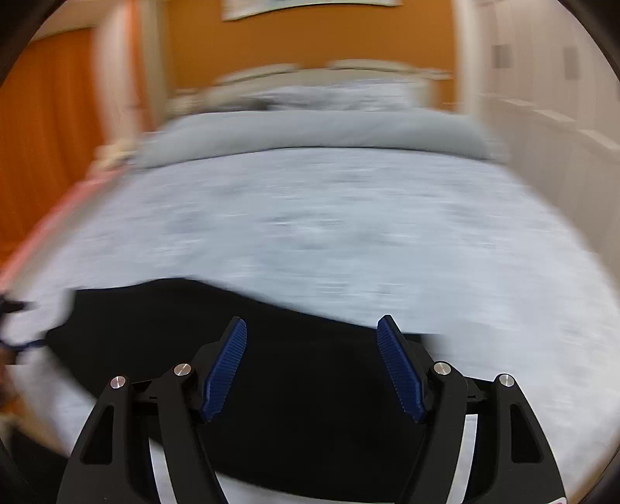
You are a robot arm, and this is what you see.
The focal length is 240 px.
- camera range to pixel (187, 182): 0.717 metres
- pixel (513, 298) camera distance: 0.260 metres
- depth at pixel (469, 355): 0.215 metres
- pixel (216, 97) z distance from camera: 1.485 metres
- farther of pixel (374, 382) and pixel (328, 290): Pixel (328, 290)
